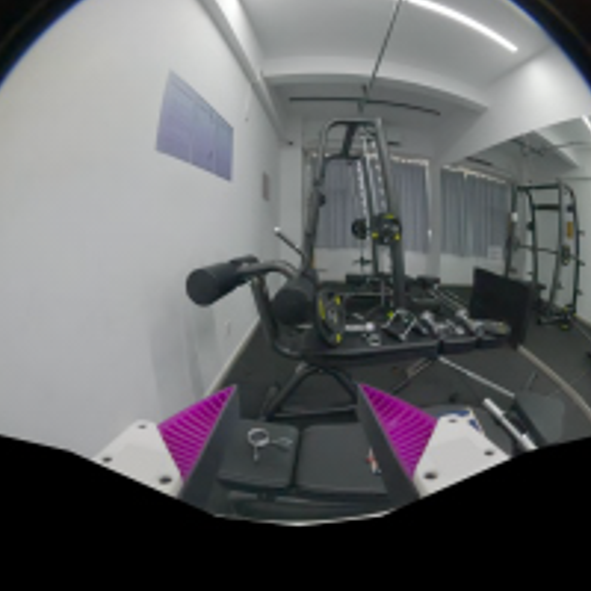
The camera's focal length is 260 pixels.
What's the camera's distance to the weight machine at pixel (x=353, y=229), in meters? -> Looks like 3.77 m.
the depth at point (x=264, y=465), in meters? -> 0.58 m, roughly.
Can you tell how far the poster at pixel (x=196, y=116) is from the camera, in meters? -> That's 1.11 m.
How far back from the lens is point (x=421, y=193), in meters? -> The camera is 4.40 m from point (x=421, y=193).
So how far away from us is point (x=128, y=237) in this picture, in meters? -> 0.79 m.
